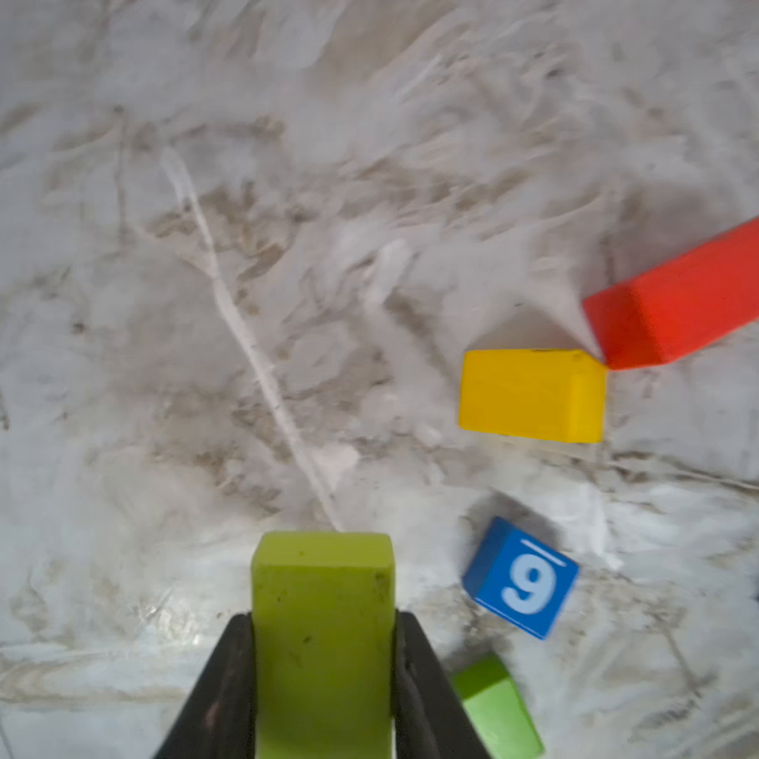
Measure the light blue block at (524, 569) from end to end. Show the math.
Physical span ≈ 2.9 cm
Edges: (499, 614), (540, 541)
Span in pixels = √((540 − 499)² + (614 − 541)²) = 84 px
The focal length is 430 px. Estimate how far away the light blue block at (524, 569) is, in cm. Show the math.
Depth = focal length × physical span ÷ span in pixels = 430 × 2.9 ÷ 84 = 14.8 cm
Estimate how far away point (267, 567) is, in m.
0.088
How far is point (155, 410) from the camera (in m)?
0.170
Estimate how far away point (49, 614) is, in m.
0.168
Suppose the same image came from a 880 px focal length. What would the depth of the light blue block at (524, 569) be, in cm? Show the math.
Depth = focal length × physical span ÷ span in pixels = 880 × 2.9 ÷ 84 = 30.4 cm
